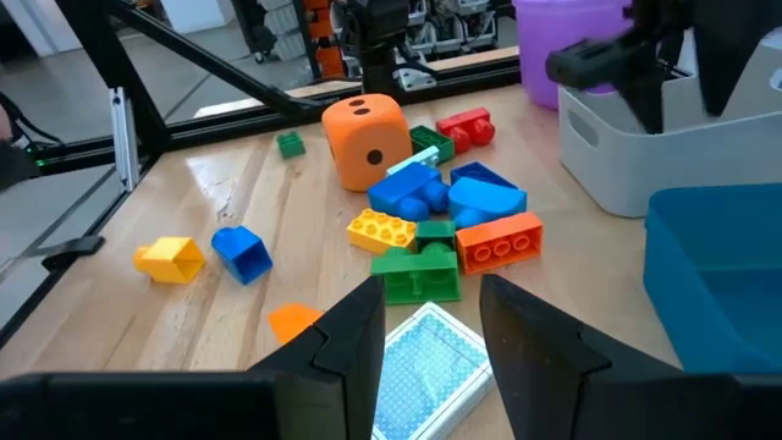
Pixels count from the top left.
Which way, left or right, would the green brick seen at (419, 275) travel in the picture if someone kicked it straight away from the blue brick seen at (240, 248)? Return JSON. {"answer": "right"}
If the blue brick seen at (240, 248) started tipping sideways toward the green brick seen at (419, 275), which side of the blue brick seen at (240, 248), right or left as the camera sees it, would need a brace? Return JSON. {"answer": "right"}
